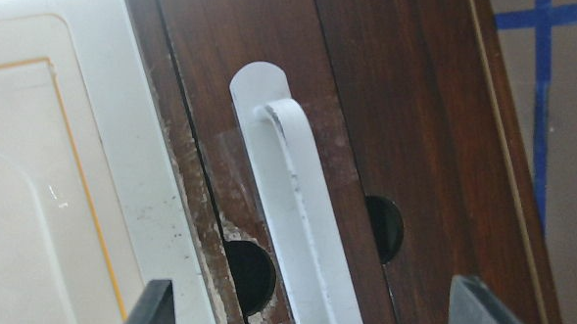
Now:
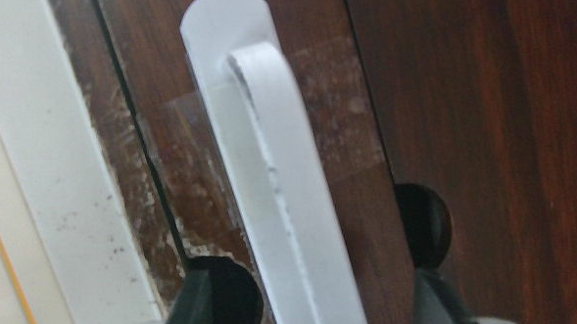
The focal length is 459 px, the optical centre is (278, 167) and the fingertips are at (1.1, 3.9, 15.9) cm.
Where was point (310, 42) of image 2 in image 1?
[310, 99]
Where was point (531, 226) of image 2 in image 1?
[458, 230]
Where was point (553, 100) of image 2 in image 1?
[470, 144]
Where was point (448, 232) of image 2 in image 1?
[401, 231]
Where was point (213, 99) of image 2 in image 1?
[249, 133]
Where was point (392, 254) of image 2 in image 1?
[363, 245]
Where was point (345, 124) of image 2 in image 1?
[332, 153]
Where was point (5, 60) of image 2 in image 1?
[112, 102]
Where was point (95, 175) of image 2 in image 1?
[165, 182]
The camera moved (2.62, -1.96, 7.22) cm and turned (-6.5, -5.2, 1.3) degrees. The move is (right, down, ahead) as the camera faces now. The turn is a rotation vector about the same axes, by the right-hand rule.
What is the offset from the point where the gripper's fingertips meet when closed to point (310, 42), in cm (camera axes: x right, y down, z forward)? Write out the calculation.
Match in image 1: (310, 99)
Lens distortion: small
Without the rotation = (310, 99) rotated by (6.5, 5.2, -1.3) degrees = (351, 42)
Shift in x = 351 - 310 = 41 px
Pixels from centre = 351 - 278 = 73 px
Depth = (focal length * move right - pixels from centre * move ahead) / shift = (459 * 2.62 - 73 * 7.22) / 41 = (1202.58 - 527.06) / 41 = 675.52 / 41 = 16.5 cm
Right of the camera = (x - centre x) * depth / focal length = (310 - 278) * 16.5 / 459 = 1.2 cm
Down from the camera = (y - centre y) * depth / focal length = (42 - 167) * 16.5 / 459 = -4.5 cm
Offset = (right, down, depth) - fingertips = (1.2, -4.5, 16.5) - (1.1, 3.9, 15.9) = (0.1, -8.4, 0.6) cm
Between the fingers? no
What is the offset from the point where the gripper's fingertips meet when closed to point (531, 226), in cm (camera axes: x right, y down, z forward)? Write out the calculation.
Match in image 1: (458, 230)
Lens distortion: small
Without the rotation = (458, 230) rotated by (6.5, 5.2, -1.3) degrees = (507, 174)
Shift in y = 174 - 226 = -52 px
Pixels from centre = 174 - 167 = 7 px
Depth = (focal length * move down - pixels from centre * move ahead) / shift = (459 * (-1.96) - 7 * 7.22) / (-52) = (-899.64 - 50.54) / (-52) = -950.18 / (-52) = 18.3 cm
Right of the camera = (x - centre x) * depth / focal length = (531 - 278) * 18.3 / 459 = 10.1 cm
Down from the camera = (y - centre y) * depth / focal length = (226 - 167) * 18.3 / 459 = 2.4 cm
Offset = (right, down, depth) - fingertips = (10.1, 2.4, 18.3) - (1.1, 3.9, 15.9) = (9.0, -1.5, 2.4) cm
Between the fingers? no
